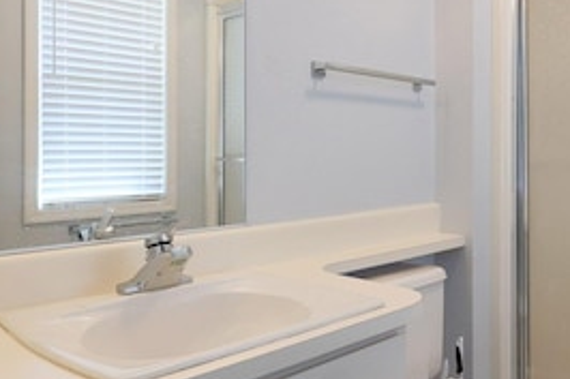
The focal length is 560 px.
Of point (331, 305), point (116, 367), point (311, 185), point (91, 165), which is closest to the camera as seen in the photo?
point (116, 367)

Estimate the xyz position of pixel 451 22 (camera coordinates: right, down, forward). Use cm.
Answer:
(62, -62, 193)

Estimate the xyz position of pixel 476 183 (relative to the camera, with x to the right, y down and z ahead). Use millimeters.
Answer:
(698, -23, 1907)

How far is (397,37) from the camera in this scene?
1.86 meters

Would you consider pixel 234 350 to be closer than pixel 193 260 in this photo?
Yes

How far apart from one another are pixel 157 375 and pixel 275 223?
0.81 meters

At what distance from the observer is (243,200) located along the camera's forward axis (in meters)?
1.52

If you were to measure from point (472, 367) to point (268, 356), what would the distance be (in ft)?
4.40

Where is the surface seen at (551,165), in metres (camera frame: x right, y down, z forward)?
(0.98, -0.08, 1.88)

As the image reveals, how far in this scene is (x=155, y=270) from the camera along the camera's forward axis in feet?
4.09

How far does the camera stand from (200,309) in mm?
1257

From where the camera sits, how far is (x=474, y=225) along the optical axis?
1907mm

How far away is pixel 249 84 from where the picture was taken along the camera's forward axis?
1.51 meters

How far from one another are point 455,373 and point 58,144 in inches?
57.1

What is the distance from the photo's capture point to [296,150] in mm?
1618

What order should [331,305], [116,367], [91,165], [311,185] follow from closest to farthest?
[116,367] → [331,305] → [91,165] → [311,185]

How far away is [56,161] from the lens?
130cm

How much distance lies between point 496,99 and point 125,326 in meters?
1.46

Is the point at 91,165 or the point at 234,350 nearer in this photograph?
the point at 234,350

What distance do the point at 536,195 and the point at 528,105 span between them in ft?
1.12

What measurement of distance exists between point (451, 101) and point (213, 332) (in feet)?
3.91

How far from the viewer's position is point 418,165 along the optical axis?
1.95 meters

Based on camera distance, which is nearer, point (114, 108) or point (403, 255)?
point (114, 108)
